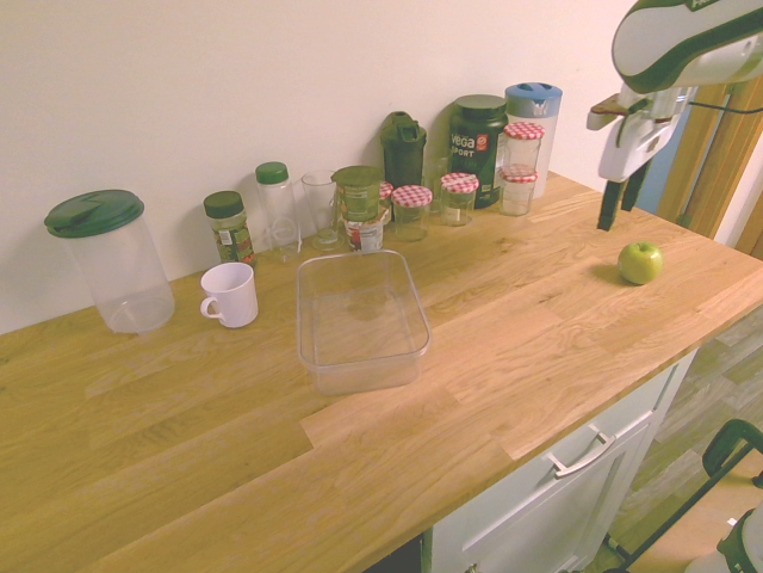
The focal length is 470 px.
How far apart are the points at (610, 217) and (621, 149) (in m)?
0.126
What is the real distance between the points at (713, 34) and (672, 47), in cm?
3.9
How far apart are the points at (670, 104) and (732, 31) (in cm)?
20.2
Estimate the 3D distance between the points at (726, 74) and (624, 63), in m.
0.108
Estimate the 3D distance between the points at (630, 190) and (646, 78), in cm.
28.9
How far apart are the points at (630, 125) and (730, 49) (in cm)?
12.9
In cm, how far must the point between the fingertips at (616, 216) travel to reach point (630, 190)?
5.0
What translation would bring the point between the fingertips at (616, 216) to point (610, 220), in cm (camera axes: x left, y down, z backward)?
3.0, 1.2, 4.2
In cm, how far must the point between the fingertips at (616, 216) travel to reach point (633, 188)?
5.3
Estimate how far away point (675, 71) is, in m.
0.479
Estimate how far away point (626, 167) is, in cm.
60.6
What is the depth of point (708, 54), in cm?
47.2
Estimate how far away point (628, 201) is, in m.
0.758
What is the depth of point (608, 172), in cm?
62.2
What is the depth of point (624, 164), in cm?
60.5
